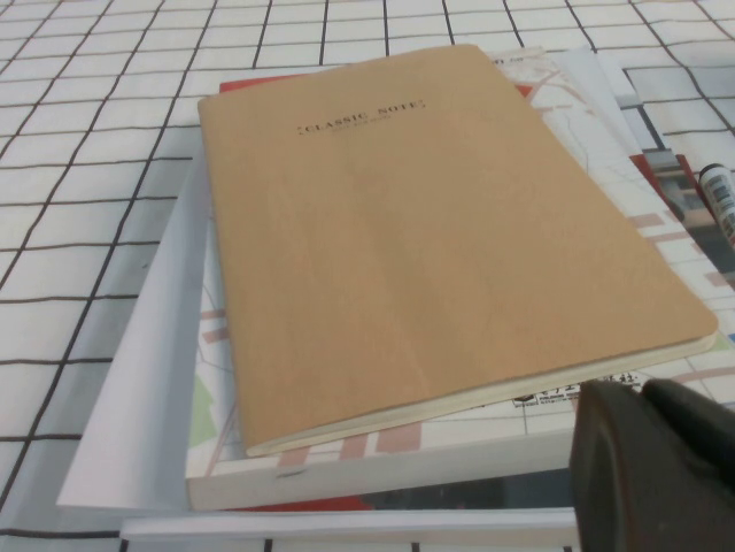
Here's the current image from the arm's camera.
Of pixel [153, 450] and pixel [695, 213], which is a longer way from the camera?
pixel [695, 213]
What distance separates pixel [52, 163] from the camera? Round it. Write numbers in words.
forty-four centimetres
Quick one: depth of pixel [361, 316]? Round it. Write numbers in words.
twenty-five centimetres
